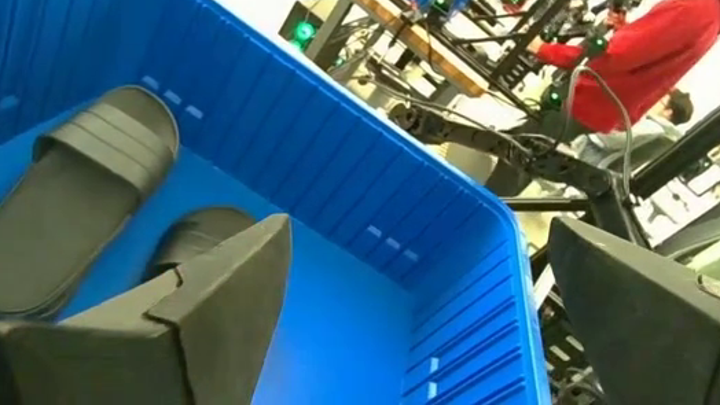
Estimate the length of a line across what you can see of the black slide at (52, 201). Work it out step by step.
True size ≈ 8.8 cm
Opposite edges: (22, 178), (106, 244)
Size in pixels = √((106 − 22)² + (244 − 178)²) = 107 px
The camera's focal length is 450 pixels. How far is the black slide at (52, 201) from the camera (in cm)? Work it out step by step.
Distance = focal length × true size ÷ size in pixels = 450 × 8.8 ÷ 107 = 37.0 cm
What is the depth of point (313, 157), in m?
0.56
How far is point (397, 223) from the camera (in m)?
0.59
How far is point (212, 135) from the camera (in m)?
0.57
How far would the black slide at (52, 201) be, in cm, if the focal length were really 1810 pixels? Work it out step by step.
Distance = focal length × true size ÷ size in pixels = 1810 × 8.8 ÷ 107 = 148.9 cm
